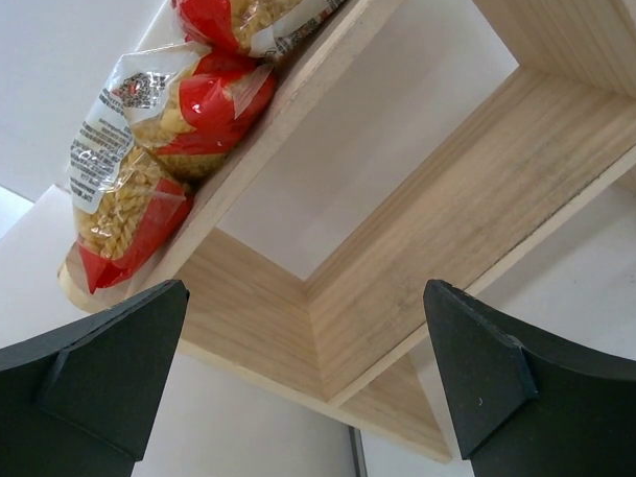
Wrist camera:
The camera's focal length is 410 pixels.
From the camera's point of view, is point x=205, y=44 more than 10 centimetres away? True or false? True.
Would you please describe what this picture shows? A robot's two dark gripper fingers are in front of a light wooden shelf unit, seen at a tilt, with clear and red bags of what looks like pasta resting on top.
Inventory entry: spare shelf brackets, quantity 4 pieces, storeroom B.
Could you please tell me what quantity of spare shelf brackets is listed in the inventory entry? 4 pieces
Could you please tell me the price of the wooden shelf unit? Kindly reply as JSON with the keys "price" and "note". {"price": null, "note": "The price cannot be determined from the photo."}
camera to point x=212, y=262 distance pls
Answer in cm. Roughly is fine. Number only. 44
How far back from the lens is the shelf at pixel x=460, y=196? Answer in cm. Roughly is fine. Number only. 41
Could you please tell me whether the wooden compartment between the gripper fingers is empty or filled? The compartment looks empty.
